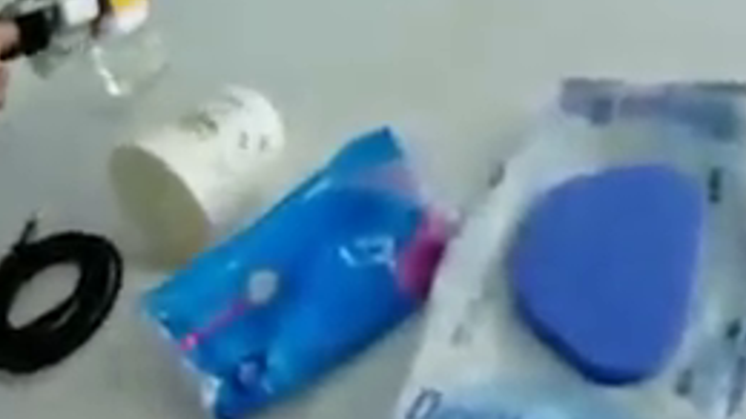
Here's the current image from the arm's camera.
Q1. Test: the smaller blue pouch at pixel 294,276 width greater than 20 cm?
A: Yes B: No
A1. B

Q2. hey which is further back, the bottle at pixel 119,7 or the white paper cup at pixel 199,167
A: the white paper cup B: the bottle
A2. B

